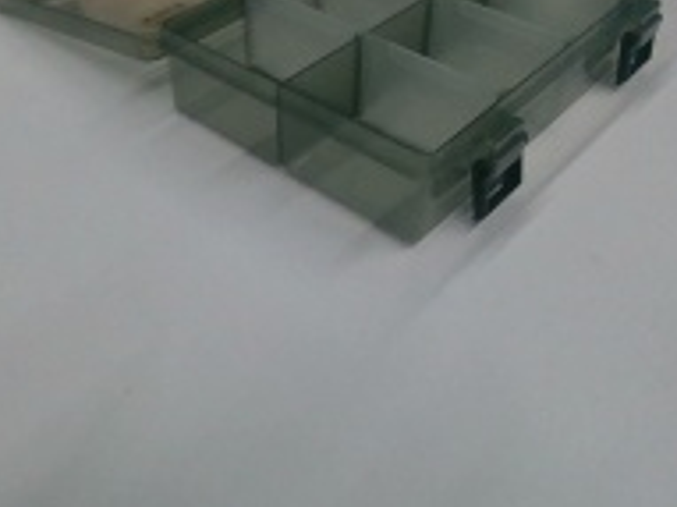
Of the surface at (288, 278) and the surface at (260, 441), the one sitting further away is the surface at (288, 278).
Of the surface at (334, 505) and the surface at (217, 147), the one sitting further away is the surface at (217, 147).
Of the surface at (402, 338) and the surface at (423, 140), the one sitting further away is the surface at (423, 140).
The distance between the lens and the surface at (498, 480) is 9 inches.
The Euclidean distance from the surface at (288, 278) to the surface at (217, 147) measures 3 inches.
